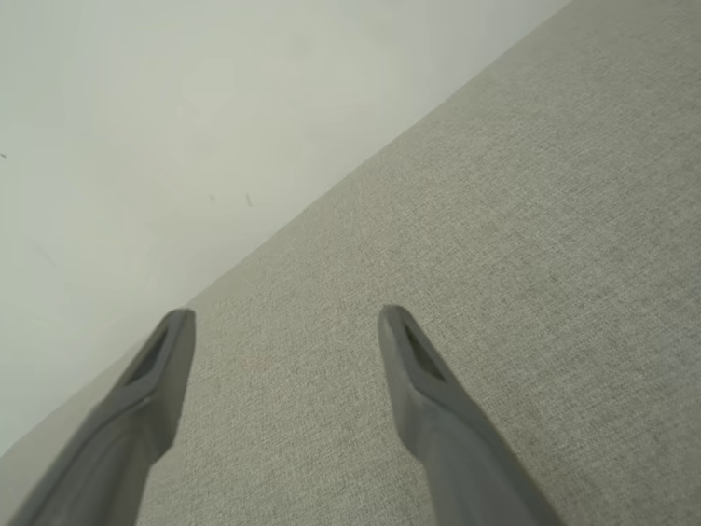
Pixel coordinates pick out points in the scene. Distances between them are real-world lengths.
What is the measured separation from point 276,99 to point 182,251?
246 millimetres

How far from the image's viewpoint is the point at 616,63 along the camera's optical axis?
0.975 feet

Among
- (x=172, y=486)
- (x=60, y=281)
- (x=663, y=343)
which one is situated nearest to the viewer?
(x=663, y=343)

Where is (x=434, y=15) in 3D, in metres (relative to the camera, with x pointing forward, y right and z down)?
(0.556, 0.094, -0.280)

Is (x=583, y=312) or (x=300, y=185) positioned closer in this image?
(x=583, y=312)

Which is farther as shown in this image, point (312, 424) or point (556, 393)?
point (312, 424)

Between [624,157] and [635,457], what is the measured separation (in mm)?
148

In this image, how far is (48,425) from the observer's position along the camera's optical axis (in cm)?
50.5

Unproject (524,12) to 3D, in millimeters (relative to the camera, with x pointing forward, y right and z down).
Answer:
(569, 198, -286)

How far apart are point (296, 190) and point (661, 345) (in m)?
0.512

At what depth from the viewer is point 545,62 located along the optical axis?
0.360 meters

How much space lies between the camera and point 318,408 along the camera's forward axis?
235 millimetres

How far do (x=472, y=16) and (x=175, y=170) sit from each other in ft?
1.310

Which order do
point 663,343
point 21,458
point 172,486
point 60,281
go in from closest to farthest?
1. point 663,343
2. point 172,486
3. point 21,458
4. point 60,281

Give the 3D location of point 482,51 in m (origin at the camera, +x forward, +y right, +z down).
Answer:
(0.581, 0.155, -0.248)

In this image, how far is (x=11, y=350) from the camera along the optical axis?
672mm

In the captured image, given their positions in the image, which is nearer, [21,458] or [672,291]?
[672,291]

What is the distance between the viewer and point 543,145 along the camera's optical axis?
0.280 meters

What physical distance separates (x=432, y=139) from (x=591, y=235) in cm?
19.6

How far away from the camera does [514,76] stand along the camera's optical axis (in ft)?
1.233

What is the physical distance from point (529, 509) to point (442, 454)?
0.016 metres

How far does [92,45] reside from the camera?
0.514 metres

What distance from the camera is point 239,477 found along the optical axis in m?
0.233
